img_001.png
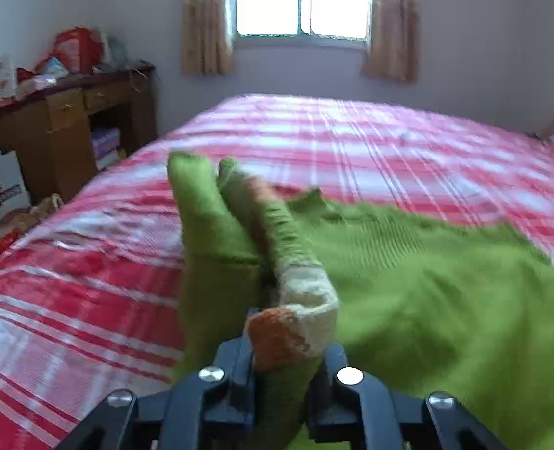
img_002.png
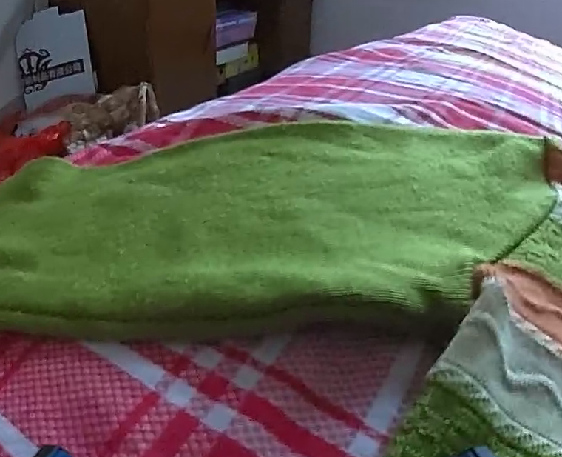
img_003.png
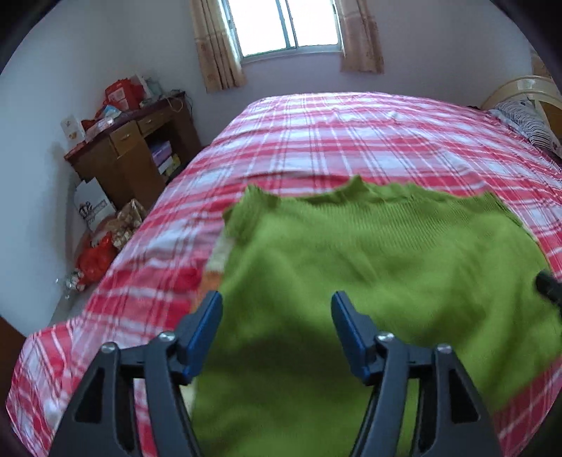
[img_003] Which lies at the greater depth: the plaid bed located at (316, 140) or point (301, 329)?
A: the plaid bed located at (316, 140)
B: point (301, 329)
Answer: A
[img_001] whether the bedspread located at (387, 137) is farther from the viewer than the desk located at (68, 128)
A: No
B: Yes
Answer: A
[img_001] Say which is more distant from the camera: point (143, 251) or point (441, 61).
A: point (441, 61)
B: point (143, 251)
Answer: A
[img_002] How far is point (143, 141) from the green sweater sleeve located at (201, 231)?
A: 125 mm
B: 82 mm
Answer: A
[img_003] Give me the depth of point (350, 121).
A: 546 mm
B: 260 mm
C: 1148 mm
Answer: A
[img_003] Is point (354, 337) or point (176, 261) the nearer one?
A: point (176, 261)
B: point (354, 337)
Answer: B
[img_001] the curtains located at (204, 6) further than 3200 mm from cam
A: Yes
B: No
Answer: B
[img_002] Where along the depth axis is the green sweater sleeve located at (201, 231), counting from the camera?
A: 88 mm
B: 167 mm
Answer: B
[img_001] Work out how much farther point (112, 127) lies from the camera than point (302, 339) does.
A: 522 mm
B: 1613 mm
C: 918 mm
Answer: B
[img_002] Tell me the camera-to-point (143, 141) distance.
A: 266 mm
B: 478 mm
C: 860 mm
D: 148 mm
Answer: A
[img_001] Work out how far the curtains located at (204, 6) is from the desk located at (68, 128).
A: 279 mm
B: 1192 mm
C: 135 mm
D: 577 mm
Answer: B
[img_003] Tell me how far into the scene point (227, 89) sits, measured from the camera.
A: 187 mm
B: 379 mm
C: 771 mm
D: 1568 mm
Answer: D
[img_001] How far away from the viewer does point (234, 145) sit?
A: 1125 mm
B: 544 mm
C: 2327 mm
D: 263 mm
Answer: B
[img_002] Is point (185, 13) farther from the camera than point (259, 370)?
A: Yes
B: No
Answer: A
